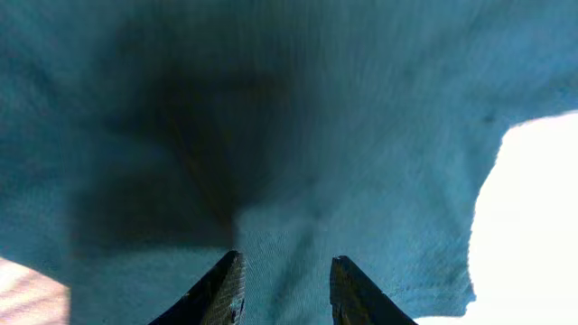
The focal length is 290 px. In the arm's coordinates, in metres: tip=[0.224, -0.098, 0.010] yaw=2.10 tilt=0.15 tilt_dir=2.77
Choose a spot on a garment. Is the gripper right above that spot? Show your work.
Garment: pixel (275, 130)
Spot straight below the gripper: (281, 229)
Gap right in the picture ~ -0.001 m
Gap up in the picture ~ 0.039 m
Picture right, in the arm's axes = (cos(yaw), sin(yaw)) = (cos(2.10), sin(2.10)) = (-0.505, 0.863)
Picture up, in the arm's axes = (-sin(yaw), cos(yaw)) = (-0.863, -0.505)
Move = gap right * picture right + gap up * picture up = -0.001 * (-0.505, 0.863) + 0.039 * (-0.863, -0.505) = (-0.033, -0.021) m
Goal = tip + move = (0.224, -0.098) + (-0.033, -0.021) = (0.191, -0.119) m
Length of the move = sqrt((-0.033)**2 + (-0.021)**2) = 0.039 m
Lined up (within 0.02 m)? 0.039 >= 0.02, so no
